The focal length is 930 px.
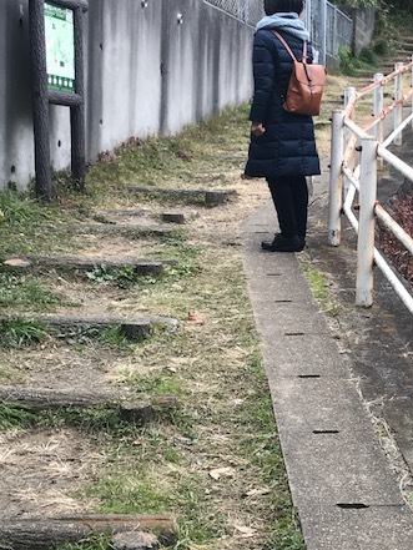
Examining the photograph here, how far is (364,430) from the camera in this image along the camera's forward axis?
3249 mm

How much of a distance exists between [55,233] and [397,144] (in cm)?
544

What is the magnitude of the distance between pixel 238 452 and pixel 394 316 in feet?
5.75

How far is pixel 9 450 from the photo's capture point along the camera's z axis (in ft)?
10.4

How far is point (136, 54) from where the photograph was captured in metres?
9.41

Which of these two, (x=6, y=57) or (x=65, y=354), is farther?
(x=6, y=57)

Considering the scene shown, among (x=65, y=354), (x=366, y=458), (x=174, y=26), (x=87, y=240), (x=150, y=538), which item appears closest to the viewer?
(x=150, y=538)

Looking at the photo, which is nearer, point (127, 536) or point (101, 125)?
point (127, 536)

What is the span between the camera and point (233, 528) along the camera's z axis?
8.76ft

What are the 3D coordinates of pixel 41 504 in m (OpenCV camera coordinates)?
(-0.49, 0.68, 2.78)

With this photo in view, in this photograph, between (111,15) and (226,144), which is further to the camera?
(226,144)

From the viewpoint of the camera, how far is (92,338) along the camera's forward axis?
14.2 ft

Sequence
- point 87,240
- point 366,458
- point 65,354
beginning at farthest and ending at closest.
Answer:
point 87,240
point 65,354
point 366,458

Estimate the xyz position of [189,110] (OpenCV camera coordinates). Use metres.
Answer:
(-0.22, -2.05, 11.51)

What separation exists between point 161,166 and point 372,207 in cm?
474

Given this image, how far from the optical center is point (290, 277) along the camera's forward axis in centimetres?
545

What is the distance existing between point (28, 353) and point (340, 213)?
9.73ft

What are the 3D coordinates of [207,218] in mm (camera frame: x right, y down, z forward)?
(10, -448, 7392)

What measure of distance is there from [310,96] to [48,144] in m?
2.08

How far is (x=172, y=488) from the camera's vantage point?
9.46 ft

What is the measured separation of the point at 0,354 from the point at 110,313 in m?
0.79

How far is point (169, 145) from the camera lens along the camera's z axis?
10.2 m

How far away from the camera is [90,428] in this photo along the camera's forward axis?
334 cm
